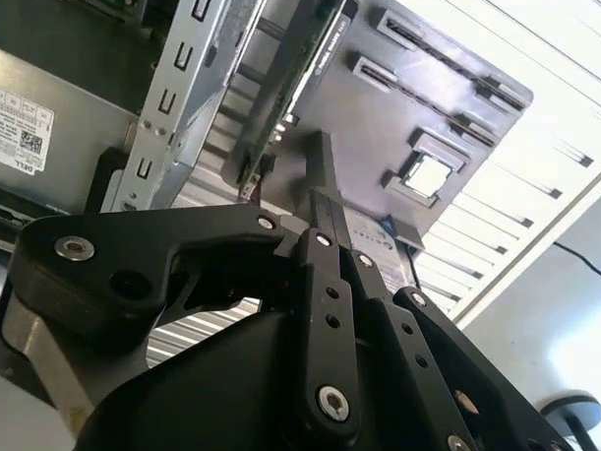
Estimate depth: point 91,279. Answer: Roughly 6.7 cm
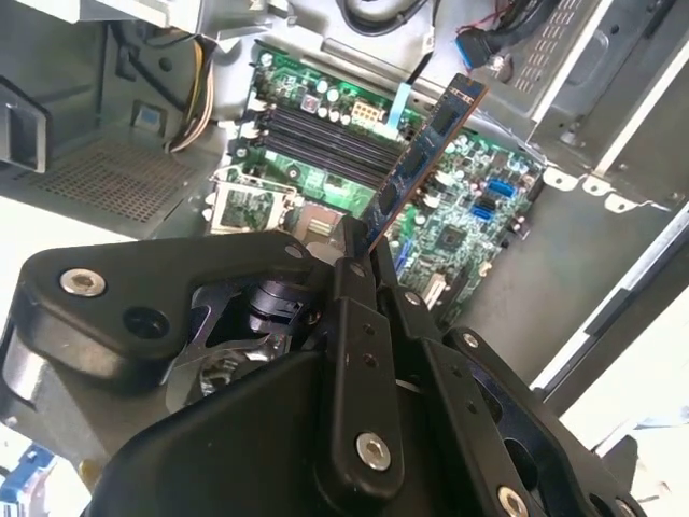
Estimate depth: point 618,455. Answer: Roughly 54.3 cm
